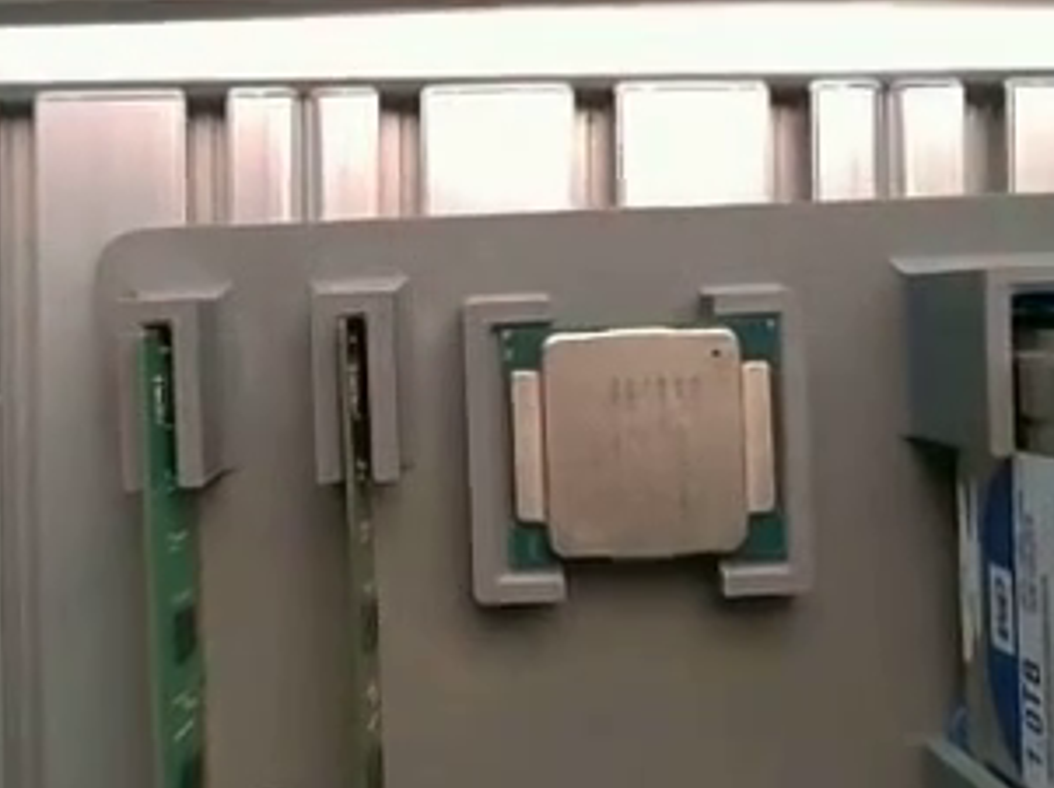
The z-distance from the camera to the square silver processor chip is 260 mm.
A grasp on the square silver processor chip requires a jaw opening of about 38 mm.
